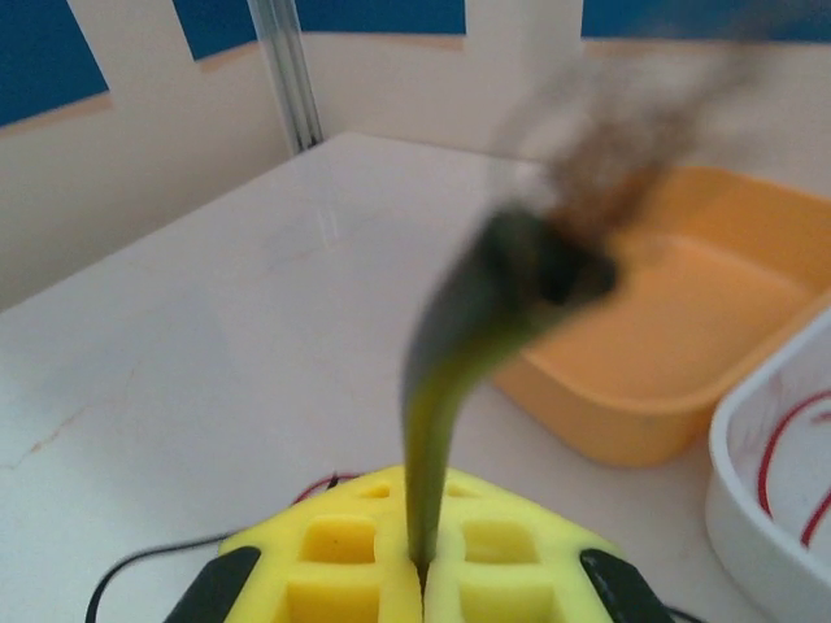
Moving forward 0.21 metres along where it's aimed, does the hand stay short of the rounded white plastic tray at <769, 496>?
No
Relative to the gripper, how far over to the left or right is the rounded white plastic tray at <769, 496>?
Around 16.9 centimetres right.
